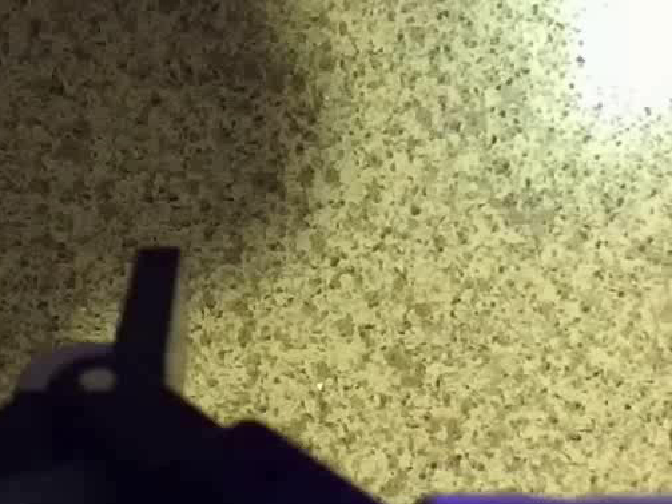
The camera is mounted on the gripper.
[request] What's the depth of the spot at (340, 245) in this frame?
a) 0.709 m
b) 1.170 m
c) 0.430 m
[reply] c) 0.430 m
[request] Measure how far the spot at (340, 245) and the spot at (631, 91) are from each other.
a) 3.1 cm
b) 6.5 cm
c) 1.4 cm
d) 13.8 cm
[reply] d) 13.8 cm
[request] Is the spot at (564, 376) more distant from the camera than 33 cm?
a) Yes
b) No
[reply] a) Yes
